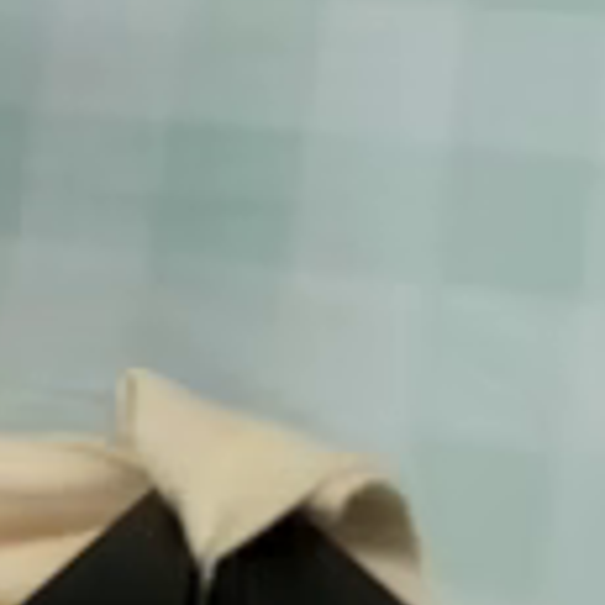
Input: Camera-to-point at column 128, row 239 range, in inches? Roughly is fine.
Output: Somewhere near 13 in.
Input: Work out how far the point at column 139, row 197 is from the camera's viewpoint. (Unit: inches) Roughly is fine.
Output: Maybe 13 in.
Input: How far is the point at column 49, row 355 from me, looking through this camera, in inches? Roughly is fine.
Output: The depth is 13 in.
Input: Work out how far the point at column 213, row 334 is from the camera's viewpoint. (Unit: inches) Roughly is fine.
Output: 13 in or so.
Input: How far is it from the point at column 533, row 165 over to the point at column 139, row 197, in inches? Roughly is fine.
Output: Looks like 4 in.
Input: What depth would a depth sensor at the camera report for the point at column 533, row 165, in inches? Roughly is fine.
Output: About 13 in from the camera.
